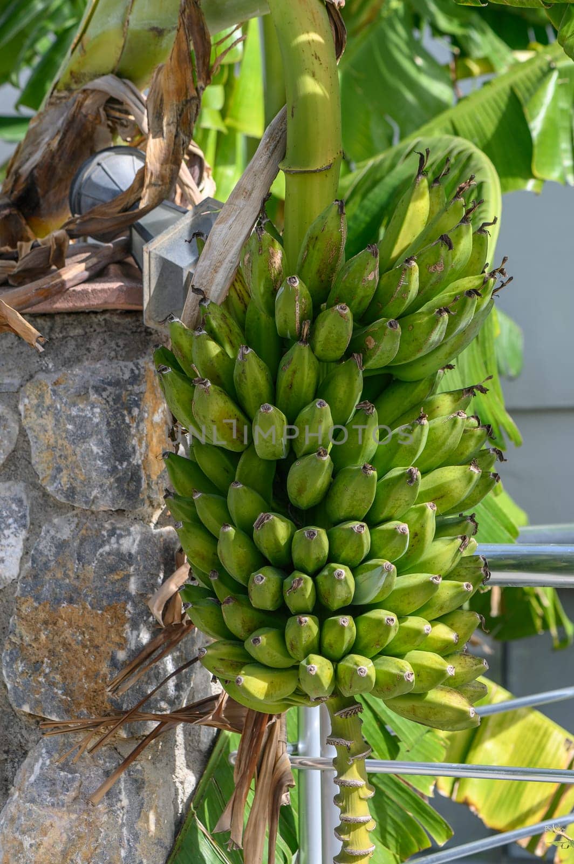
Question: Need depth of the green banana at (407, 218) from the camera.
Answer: 1.256 metres

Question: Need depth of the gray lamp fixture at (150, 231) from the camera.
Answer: 1.447 metres

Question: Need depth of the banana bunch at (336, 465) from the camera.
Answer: 1.187 metres

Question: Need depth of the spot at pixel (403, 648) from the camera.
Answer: 1.158 metres

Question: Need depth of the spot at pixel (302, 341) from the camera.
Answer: 1.154 metres

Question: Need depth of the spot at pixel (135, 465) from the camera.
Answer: 1.443 metres

